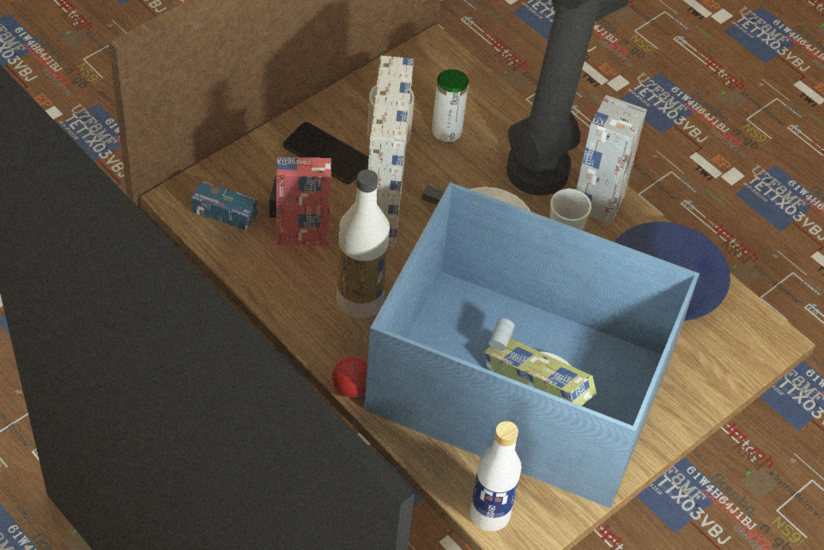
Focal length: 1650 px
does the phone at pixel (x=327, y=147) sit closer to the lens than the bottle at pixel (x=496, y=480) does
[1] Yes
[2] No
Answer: 2
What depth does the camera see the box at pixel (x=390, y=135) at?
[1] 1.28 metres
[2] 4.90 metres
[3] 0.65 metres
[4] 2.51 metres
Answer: 4
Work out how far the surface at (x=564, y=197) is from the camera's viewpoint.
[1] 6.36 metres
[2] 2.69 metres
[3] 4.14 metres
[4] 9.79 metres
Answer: 2
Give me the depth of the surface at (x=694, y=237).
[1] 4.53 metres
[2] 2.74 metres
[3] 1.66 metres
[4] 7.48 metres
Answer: 2
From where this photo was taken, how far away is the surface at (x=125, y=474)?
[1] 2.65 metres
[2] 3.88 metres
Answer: 1
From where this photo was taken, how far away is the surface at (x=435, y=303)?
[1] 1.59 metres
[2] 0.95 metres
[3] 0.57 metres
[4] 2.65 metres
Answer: 4
